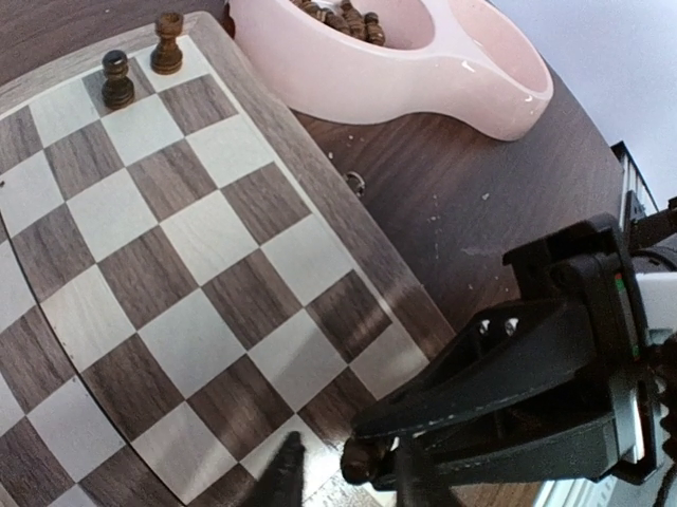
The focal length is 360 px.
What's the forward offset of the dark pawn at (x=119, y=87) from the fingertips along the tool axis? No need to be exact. Estimated 3 in.
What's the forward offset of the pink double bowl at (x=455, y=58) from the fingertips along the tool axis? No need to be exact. Estimated 7 in.
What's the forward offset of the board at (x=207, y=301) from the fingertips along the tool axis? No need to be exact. Estimated 2 in.
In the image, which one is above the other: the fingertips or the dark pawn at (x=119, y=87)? In the image, the dark pawn at (x=119, y=87) is above the fingertips.
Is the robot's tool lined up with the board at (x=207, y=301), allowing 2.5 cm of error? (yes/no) No
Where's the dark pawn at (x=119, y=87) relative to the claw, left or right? Left, judging by the image.
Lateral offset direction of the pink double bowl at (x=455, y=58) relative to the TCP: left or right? Should be right.
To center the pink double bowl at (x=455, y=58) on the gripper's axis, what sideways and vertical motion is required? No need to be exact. It's 3 in right and 5 in up in the gripper's frame.
